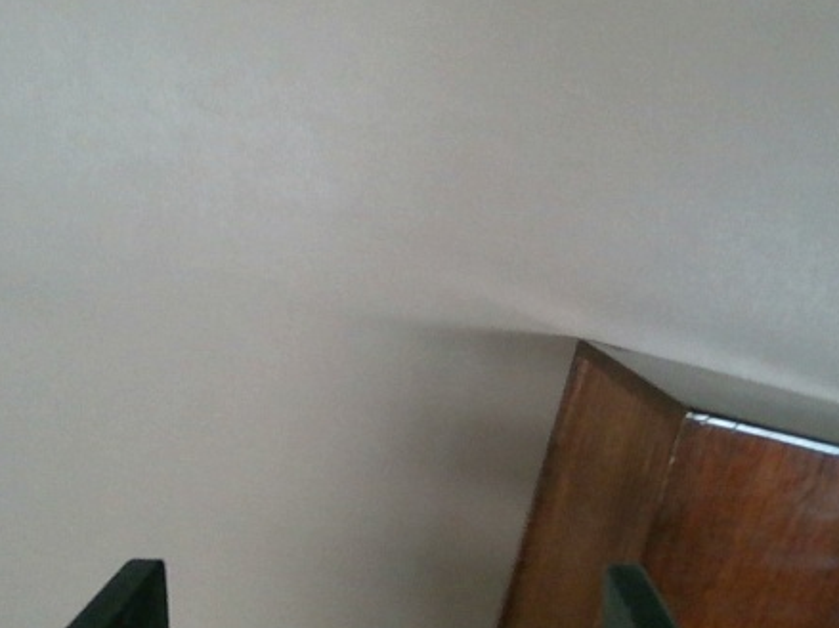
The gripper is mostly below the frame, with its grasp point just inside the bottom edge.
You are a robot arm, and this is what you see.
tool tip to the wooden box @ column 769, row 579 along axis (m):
0.188
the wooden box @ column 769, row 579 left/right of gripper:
right
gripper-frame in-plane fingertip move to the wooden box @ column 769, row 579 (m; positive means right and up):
[0.175, -0.080]
